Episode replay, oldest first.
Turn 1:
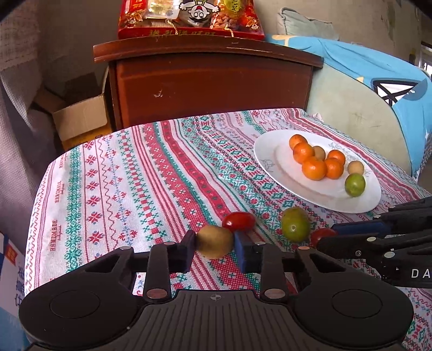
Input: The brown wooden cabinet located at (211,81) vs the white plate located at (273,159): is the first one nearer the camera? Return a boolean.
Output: False
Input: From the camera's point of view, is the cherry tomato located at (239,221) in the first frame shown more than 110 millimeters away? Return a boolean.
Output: True
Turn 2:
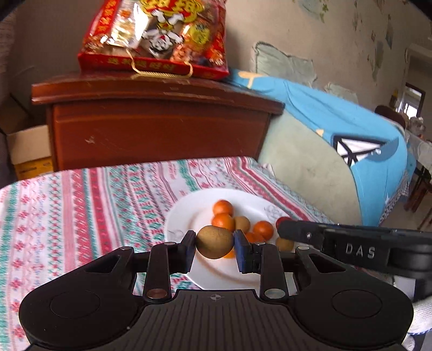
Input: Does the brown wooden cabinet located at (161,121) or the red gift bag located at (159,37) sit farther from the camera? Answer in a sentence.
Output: Checking the brown wooden cabinet located at (161,121) against the red gift bag located at (159,37), the farther from the camera turns out to be the red gift bag.
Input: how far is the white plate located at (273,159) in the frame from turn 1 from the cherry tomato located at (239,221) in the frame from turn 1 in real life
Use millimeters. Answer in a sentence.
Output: The direct distance between the cherry tomato located at (239,221) in the frame from turn 1 and the white plate located at (273,159) in the frame from turn 1 works out to 126 millimeters.
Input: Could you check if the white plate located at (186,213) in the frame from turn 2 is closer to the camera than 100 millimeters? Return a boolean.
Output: False
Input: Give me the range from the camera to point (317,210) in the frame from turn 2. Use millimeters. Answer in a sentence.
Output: Point (317,210) in the frame from turn 2 is at a depth of 359 millimeters.
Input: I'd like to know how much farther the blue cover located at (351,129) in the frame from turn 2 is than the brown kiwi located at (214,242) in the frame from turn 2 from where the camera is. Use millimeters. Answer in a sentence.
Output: The range offset of the blue cover located at (351,129) in the frame from turn 2 beyond the brown kiwi located at (214,242) in the frame from turn 2 is 159 millimeters.
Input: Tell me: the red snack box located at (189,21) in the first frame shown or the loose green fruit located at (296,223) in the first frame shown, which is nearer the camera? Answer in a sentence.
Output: Out of the red snack box located at (189,21) in the first frame shown and the loose green fruit located at (296,223) in the first frame shown, closest to the camera is the loose green fruit.
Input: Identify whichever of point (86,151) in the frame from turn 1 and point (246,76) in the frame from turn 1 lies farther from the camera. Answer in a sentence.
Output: Looking at point (86,151) in the frame from turn 1 and point (246,76) in the frame from turn 1, the one further back is point (246,76) in the frame from turn 1.
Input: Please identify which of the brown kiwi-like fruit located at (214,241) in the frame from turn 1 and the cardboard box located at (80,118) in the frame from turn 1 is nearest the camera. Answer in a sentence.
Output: Comparing the brown kiwi-like fruit located at (214,241) in the frame from turn 1 with the cardboard box located at (80,118) in the frame from turn 1, the nearer to the camera is the brown kiwi-like fruit.
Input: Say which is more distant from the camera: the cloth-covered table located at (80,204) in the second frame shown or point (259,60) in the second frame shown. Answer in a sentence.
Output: When the cloth-covered table located at (80,204) in the second frame shown and point (259,60) in the second frame shown are compared by camera distance, the farther is point (259,60) in the second frame shown.
